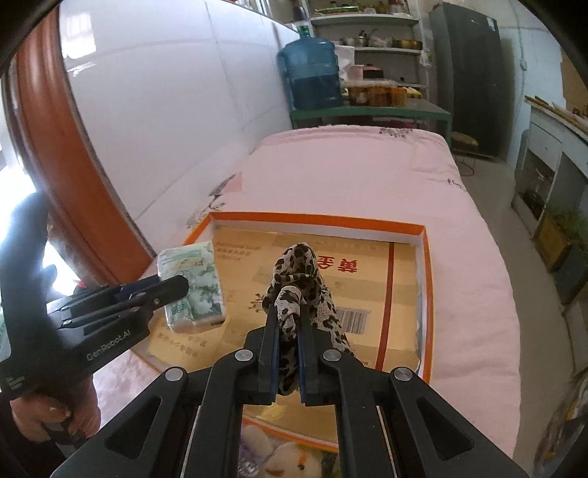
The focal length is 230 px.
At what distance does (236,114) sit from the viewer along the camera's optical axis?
56.5 centimetres

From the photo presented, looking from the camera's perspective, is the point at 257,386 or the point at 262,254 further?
the point at 262,254

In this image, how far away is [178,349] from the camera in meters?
0.208

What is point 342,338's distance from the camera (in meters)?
0.128

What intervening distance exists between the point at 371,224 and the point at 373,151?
0.971ft

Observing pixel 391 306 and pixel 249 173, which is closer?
pixel 391 306

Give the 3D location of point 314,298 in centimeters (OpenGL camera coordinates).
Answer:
(1.4, -2.8, -13.1)

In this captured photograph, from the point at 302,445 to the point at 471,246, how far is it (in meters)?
0.292

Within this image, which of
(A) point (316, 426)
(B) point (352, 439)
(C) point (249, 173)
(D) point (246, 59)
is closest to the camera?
(B) point (352, 439)

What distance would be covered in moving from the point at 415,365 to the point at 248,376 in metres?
0.154

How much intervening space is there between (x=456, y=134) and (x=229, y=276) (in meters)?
1.936

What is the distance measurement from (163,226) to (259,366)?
0.388 meters

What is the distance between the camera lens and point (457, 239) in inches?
9.52

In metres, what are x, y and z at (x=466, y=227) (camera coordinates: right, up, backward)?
(0.254, 0.035, -0.254)

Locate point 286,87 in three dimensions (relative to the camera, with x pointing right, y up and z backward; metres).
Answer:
(-0.021, 0.819, -0.921)

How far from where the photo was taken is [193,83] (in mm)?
380

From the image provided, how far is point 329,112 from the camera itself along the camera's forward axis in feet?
3.079

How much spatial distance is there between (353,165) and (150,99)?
0.422 metres

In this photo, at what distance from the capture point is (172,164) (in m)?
0.380

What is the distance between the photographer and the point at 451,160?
0.406 meters

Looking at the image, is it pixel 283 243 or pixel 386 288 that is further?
pixel 283 243

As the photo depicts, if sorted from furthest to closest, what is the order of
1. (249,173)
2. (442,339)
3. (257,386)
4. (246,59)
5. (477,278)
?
(246,59), (249,173), (477,278), (442,339), (257,386)

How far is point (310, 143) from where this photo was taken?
21.34 inches
